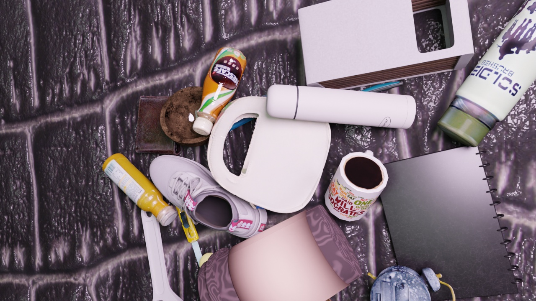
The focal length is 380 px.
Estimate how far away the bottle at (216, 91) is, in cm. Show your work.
Opposite edges: (235, 49), (200, 134)
Physical size across the line of sight ≈ 16.7 cm
Apparent size = √((235 − 200)² + (134 − 49)²) = 92 px
Distance from the camera = focal length × physical size ÷ apparent size = 380 × 16.7 ÷ 92 = 69.0 cm
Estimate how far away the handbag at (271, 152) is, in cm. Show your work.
Opposite edges: (210, 133), (320, 179)
Physical size across the line of sight ≈ 20.7 cm
Apparent size = √((320 − 210)² + (179 − 133)²) = 119 px
Distance from the camera = focal length × physical size ÷ apparent size = 380 × 20.7 ÷ 119 = 66.1 cm
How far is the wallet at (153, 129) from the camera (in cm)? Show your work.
Opposite edges: (157, 96), (157, 153)
Physical size across the line of sight ≈ 11.8 cm
Apparent size = 153 − 96 = 57 px
Distance from the camera = focal length × physical size ÷ apparent size = 380 × 11.8 ÷ 57 = 78.7 cm
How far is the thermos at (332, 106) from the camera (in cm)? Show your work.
Opposite edges: (266, 99), (415, 112)
Physical size across the line of sight ≈ 23.1 cm
Apparent size = √((415 − 266)² + (112 − 99)²) = 150 px
Distance from the camera = focal length × physical size ÷ apparent size = 380 × 23.1 ÷ 150 = 58.5 cm
